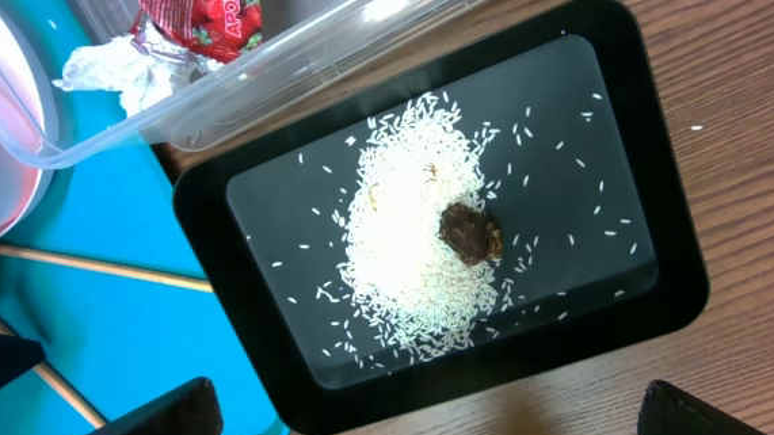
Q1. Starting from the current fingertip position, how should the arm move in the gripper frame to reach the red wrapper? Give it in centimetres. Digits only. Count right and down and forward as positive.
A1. [-10.8, -7.9, +16.9]

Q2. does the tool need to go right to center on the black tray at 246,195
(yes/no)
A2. no

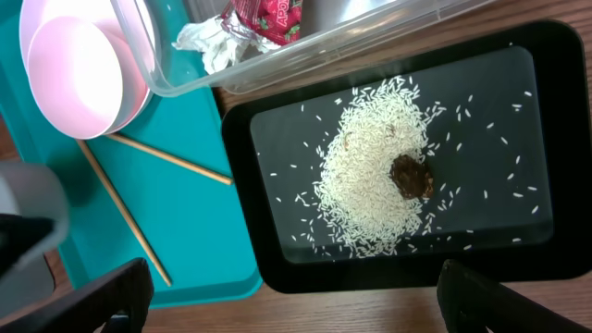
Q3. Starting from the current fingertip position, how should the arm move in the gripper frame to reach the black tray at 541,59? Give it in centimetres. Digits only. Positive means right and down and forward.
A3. [+18.6, -5.1, +16.7]

